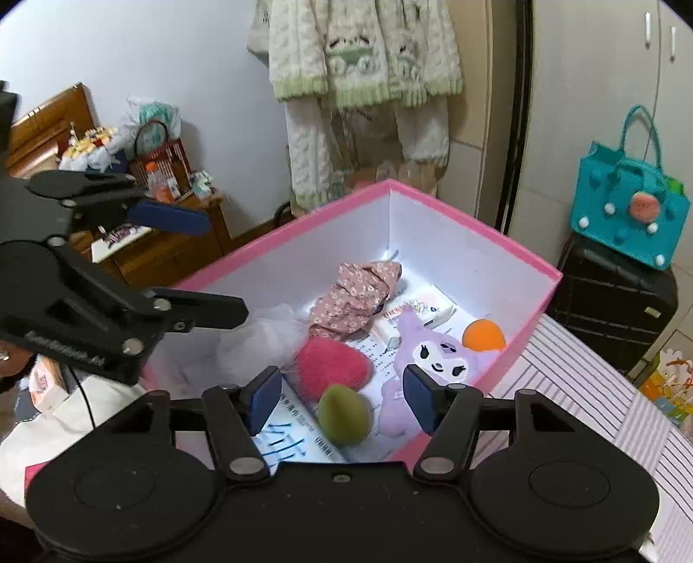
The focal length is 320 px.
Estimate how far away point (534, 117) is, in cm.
63.8
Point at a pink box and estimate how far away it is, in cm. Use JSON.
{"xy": [477, 266], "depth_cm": 27.8}
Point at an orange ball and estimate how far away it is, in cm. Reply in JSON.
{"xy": [482, 335], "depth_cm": 26.2}
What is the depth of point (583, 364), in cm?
26.2
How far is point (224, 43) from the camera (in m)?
0.875
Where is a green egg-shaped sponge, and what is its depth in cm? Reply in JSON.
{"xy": [342, 409], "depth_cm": 22.7}
